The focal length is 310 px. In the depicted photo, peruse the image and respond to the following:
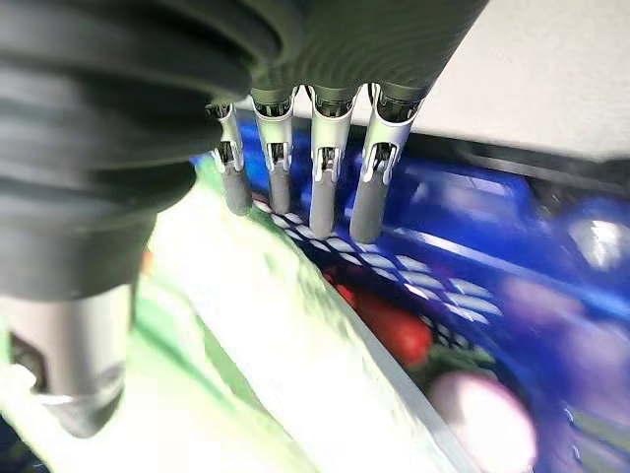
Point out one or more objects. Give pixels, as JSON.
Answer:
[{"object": "cabbage", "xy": [296, 336]}, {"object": "blue mesh", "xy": [472, 237]}]

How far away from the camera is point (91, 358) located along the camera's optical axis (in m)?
0.068

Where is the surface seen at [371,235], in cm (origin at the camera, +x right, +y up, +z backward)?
(3.1, 0.8, -14.0)

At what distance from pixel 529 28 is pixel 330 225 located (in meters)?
0.110

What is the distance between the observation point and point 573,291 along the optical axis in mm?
115

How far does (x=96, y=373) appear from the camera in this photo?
0.234ft

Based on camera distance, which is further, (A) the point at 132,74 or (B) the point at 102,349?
(B) the point at 102,349

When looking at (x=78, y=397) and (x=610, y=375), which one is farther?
(x=610, y=375)

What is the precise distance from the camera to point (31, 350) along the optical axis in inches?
2.38

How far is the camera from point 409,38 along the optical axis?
0.071 metres

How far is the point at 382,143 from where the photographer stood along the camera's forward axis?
4.44 inches

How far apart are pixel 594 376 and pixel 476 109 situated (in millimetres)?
123

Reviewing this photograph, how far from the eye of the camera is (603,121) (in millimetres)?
119

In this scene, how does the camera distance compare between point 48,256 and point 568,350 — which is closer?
point 48,256

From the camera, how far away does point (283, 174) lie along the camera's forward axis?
0.517 feet

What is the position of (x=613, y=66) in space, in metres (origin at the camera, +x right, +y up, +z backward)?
(0.112, 0.067, -0.111)

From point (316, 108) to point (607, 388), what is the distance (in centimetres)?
15.9
